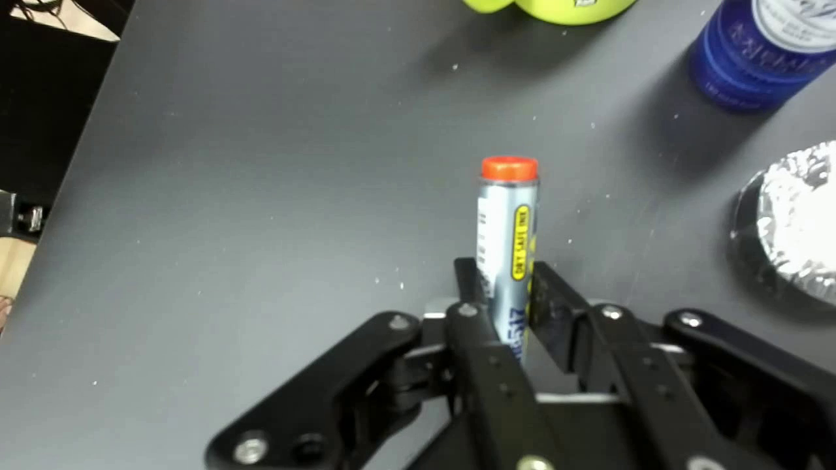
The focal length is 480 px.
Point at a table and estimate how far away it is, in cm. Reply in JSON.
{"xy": [294, 228], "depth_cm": 25.3}
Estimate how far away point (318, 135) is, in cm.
26.2
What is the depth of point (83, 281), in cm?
26.5
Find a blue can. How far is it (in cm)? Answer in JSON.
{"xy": [752, 59], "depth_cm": 19.9}
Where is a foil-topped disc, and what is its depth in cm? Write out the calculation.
Pixel: (800, 216)
Edges: (783, 157), (783, 298)
Size in pixels = 298 - 157 = 141 px
Real size ≈ 6.1 cm
Depth = focal length · real size / size in pixels = 480 · 6.1 / 141 = 20.8 cm
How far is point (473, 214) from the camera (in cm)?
24.1
